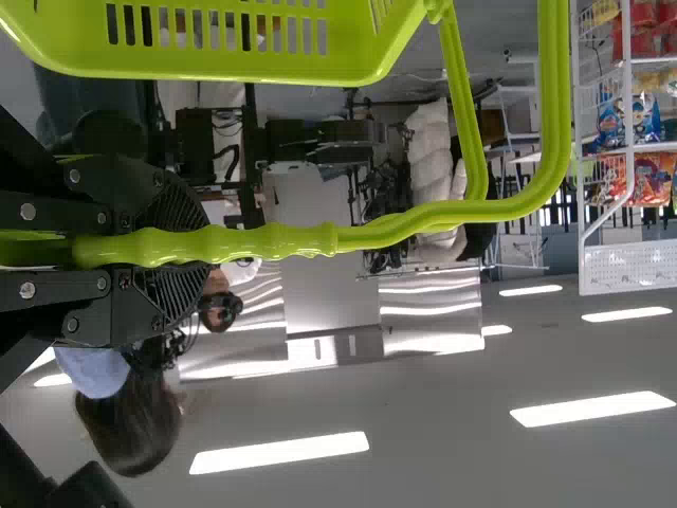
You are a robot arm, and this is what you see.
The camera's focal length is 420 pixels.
Question: What depth would a depth sensor at the camera report for the point at (460, 291)? A rough figure will do. Say it as you would aloud.
Answer: four hundred three centimetres

Question: Please report the distance between the lens and the point at (440, 459). A rough figure will do. Say it as you would aloud.
Answer: two hundred seventy-eight centimetres

Question: Work out whether the point at (406, 56) or the point at (339, 303) is the more distant one.
Answer: the point at (339, 303)

Question: Depth-wise, which is further back, the point at (392, 447) or the point at (670, 386)?
Answer: the point at (670, 386)

Question: Estimate the camera's range to the point at (336, 270). A rough figure will do. Say it as you would aloud.
Answer: four hundred nine centimetres

Question: Estimate the true distance between the point at (336, 270) and the point at (406, 56). A rough figure will do. Say it as you would aloud.
Answer: two hundred five centimetres

Question: Say how far the point at (339, 303) is from the point at (392, 447). A rough figure will do. Say it as you would aloud.
Answer: one hundred forty-nine centimetres

